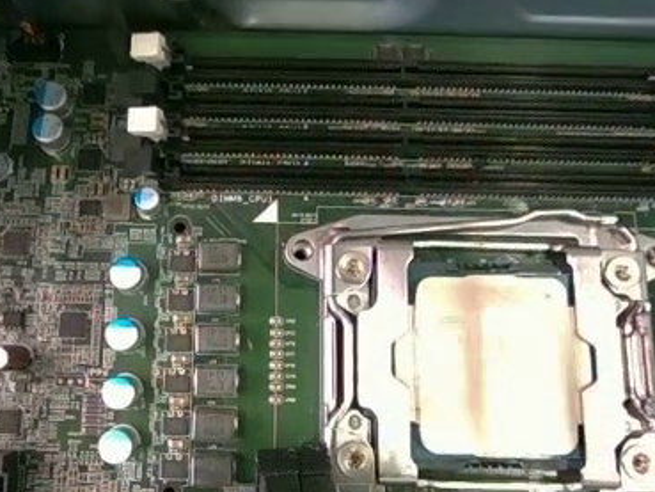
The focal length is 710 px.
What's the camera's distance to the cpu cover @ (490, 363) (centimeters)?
Close to 17.8 cm.
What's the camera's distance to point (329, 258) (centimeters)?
Close to 18.1 cm.
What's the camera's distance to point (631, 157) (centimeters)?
Close to 19.7 cm.
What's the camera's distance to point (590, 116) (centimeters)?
Close to 19.8 cm.
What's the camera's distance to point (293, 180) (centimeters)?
Close to 18.7 cm.
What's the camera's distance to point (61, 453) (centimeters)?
Close to 17.1 cm.
